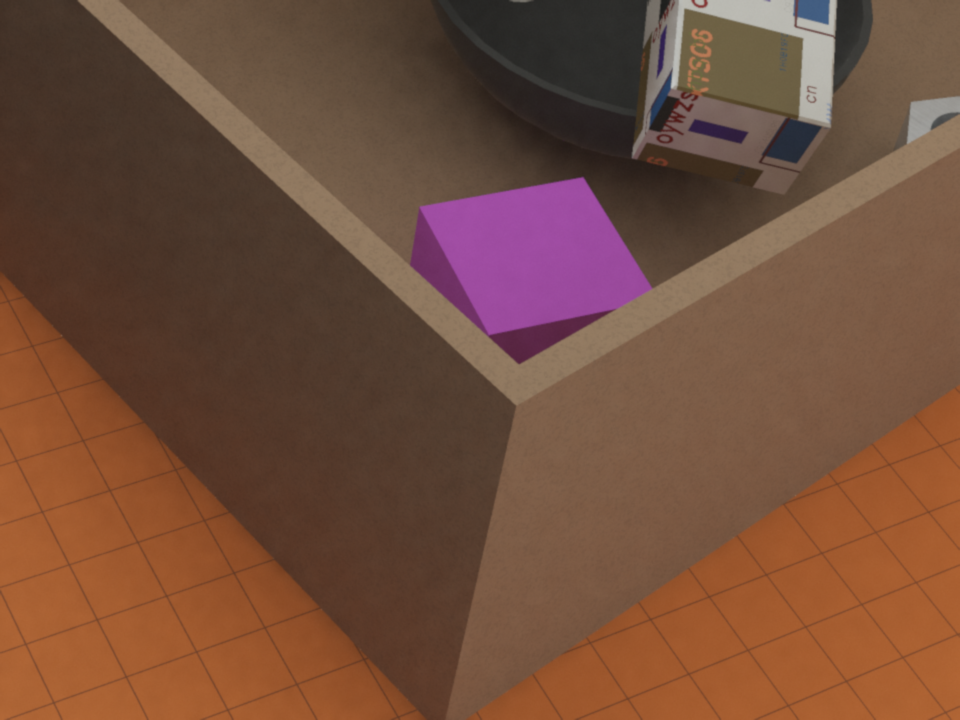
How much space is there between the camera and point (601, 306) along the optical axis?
548 mm

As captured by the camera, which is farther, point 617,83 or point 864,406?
point 617,83

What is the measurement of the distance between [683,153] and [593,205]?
0.037 m

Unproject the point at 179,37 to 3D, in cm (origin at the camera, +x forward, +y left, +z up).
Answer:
(67.5, 9.5, 10.2)

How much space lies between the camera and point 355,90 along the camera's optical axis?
66.9 centimetres

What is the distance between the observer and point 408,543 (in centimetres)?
48.5

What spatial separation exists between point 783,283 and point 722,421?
0.144 ft

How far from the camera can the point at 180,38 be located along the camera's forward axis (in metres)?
0.674

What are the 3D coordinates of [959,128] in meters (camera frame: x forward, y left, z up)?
(0.508, -0.115, 0.055)

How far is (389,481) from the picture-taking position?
0.480 meters

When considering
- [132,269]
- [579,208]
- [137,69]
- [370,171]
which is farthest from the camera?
[370,171]

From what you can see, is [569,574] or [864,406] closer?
[569,574]

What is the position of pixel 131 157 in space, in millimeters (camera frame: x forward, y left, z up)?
(508, 83, 48)

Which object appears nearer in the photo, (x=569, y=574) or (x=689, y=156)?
(x=569, y=574)

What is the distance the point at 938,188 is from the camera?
0.510 m

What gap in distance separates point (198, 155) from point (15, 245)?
4.70 inches

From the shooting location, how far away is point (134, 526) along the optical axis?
545 mm

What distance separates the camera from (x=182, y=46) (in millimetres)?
672

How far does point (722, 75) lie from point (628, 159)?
0.306 feet

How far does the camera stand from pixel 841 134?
0.688m

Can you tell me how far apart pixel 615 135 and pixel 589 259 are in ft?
0.238

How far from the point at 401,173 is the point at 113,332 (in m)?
0.123

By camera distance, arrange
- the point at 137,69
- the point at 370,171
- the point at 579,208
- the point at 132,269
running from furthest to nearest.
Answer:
the point at 370,171
the point at 579,208
the point at 132,269
the point at 137,69
